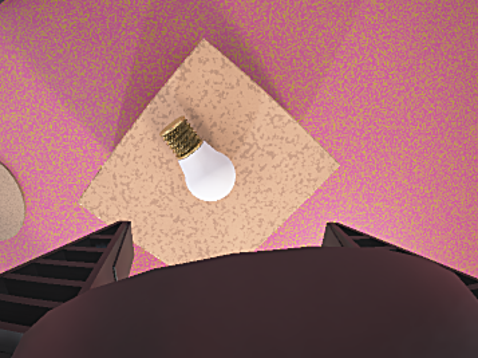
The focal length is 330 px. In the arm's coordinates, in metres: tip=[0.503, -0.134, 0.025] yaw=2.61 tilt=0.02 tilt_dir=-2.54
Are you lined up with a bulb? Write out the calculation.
Bulb: pixel (199, 161)
Where the gripper would land: (216, 157)
Gap right in the image: about -0.009 m
Gap up in the image: about -0.001 m
Image right, in the arm's axes = (cos(yaw), sin(yaw)) = (cos(2.61), sin(2.61)) = (-0.862, 0.507)
Image up, in the arm's axes = (-sin(yaw), cos(yaw)) = (-0.507, -0.862)
Move = gap right * image right + gap up * image up = -0.009 * (-0.862, 0.507) + (-0.001) * (-0.507, -0.862) = (0.008, -0.004) m
Target = tip + move = (0.503, -0.134) + (0.008, -0.004) = (0.511, -0.138) m
Distance to move = sqrt(0.008^2 + (-0.004)^2) = 0.009 m
Lined up (within 0.02 m)? 0.009 < 0.02, so yes
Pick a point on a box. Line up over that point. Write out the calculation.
Box: pixel (232, 129)
Where the gripper would land: (216, 157)
Gap right in the image: about 0.009 m
Gap up in the image: about 0.011 m
Image right, in the arm's axes = (cos(yaw), sin(yaw)) = (cos(2.61), sin(2.61)) = (-0.862, 0.507)
Image up, in the arm's axes = (-sin(yaw), cos(yaw)) = (-0.507, -0.862)
Move = gap right * image right + gap up * image up = 0.009 * (-0.862, 0.507) + 0.011 * (-0.507, -0.862) = (-0.013, -0.005) m
Target = tip + move = (0.503, -0.134) + (-0.013, -0.005) = (0.490, -0.139) m
Distance to move = sqrt((-0.013)^2 + (-0.005)^2) = 0.014 m
Already lined up (within 0.02 m)? 0.014 < 0.02, so yes
